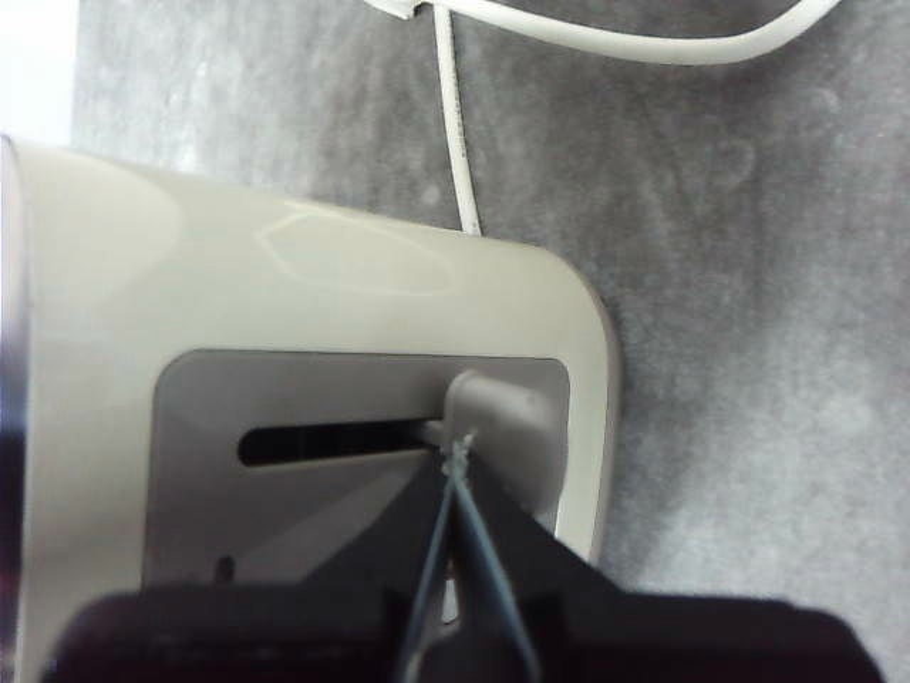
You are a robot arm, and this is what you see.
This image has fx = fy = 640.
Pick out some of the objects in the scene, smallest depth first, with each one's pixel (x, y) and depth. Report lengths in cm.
1. white power cable: [690, 50], 18.7 cm
2. white power cable: [445, 46], 28.9 cm

